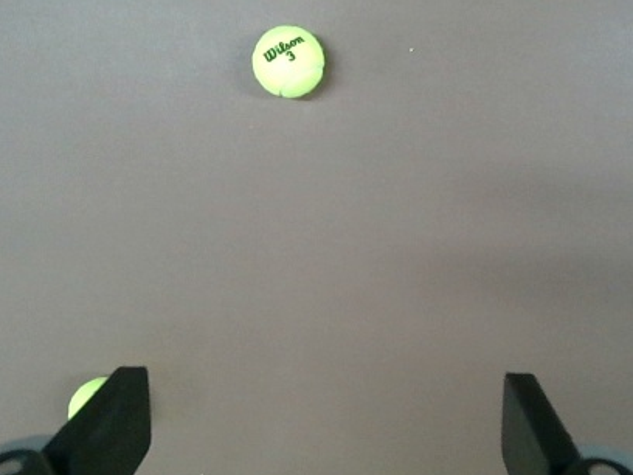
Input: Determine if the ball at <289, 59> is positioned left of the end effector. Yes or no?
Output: yes
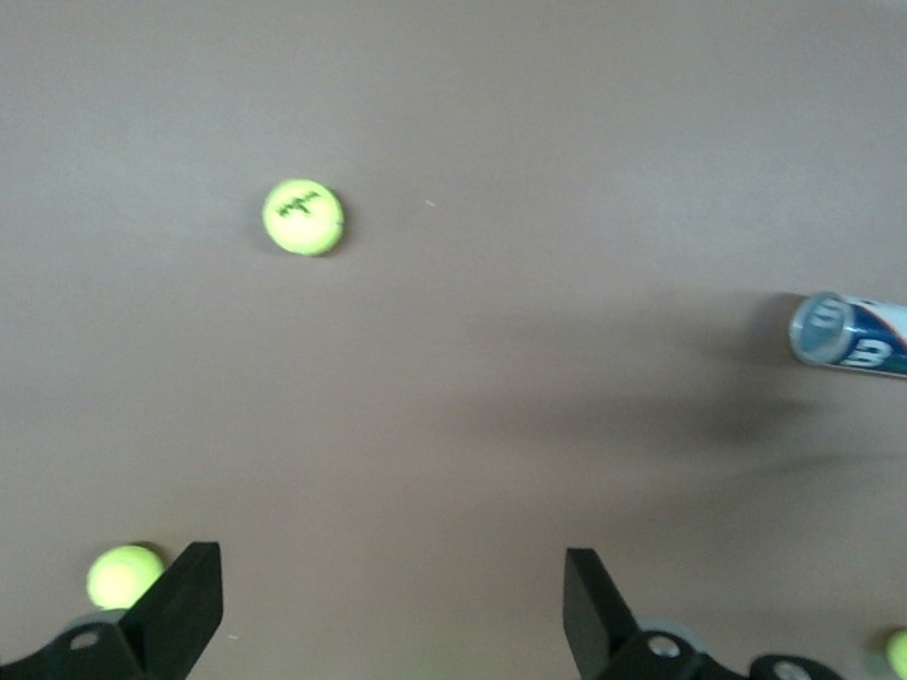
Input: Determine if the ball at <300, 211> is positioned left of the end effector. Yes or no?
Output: yes
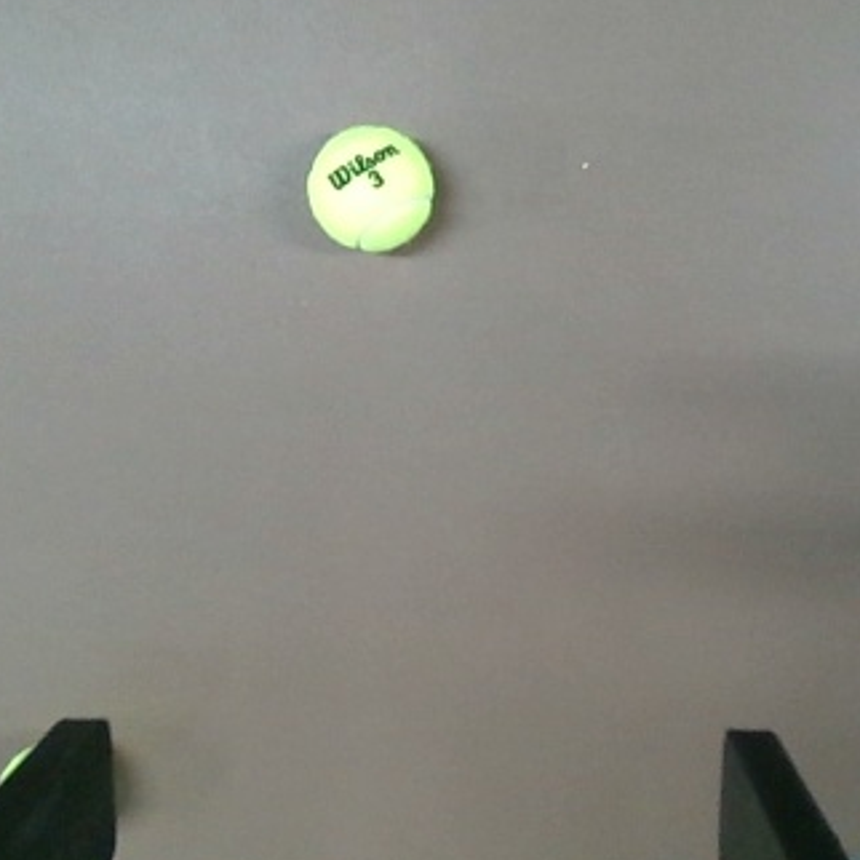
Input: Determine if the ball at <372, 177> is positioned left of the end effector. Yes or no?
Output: yes
